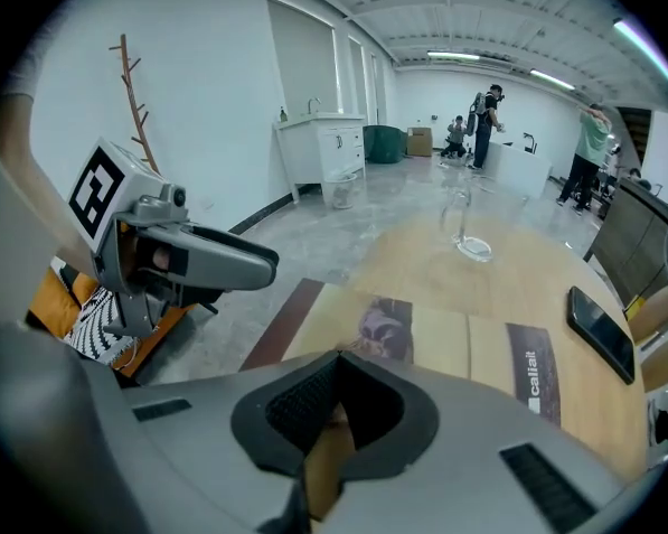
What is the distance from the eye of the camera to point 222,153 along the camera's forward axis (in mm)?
1025

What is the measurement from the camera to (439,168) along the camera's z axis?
232.9 centimetres

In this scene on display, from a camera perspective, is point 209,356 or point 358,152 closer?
point 209,356

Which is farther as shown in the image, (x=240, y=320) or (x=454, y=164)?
(x=454, y=164)

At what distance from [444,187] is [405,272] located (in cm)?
208.7

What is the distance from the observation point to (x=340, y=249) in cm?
101.6

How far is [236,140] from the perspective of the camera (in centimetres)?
107.2

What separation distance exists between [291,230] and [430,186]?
1.63 m

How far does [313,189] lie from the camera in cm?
199.1

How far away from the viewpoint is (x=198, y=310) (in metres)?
0.81

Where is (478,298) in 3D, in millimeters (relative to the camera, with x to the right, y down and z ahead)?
(160, 36, 152)

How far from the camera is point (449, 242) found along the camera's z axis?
0.23 m

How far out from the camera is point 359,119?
5.226 ft

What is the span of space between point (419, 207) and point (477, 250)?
1306 millimetres

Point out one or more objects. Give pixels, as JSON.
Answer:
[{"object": "cover", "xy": [449, 336]}]

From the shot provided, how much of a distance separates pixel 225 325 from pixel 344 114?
1.95 m

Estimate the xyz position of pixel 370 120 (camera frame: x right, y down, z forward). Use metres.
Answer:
(0.745, -3.028, 2.781)

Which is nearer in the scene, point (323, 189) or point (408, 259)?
point (408, 259)
